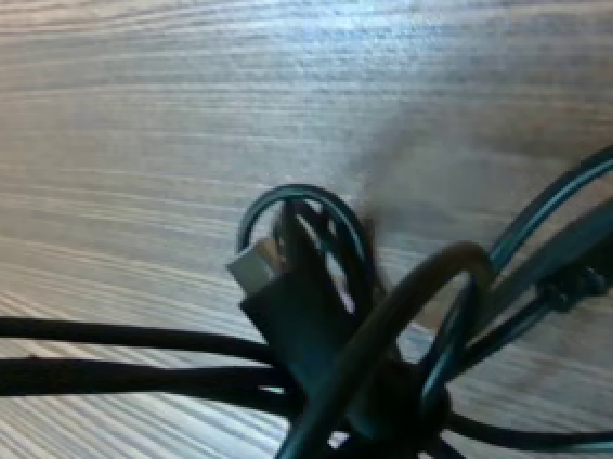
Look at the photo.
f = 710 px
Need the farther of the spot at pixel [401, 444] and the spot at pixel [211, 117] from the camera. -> Probably the spot at pixel [211, 117].
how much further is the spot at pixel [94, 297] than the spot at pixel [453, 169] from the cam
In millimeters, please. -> That's about 104 mm.
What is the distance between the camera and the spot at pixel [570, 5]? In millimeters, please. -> Estimated at 162 mm.
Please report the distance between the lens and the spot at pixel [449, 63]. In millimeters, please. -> Its depth is about 180 mm.
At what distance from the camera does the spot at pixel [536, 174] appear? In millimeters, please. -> Estimated at 173 mm.
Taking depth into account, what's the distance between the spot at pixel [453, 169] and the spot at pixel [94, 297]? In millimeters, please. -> 170 mm
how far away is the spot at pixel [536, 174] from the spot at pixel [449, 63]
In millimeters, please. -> I'd say 34 mm.
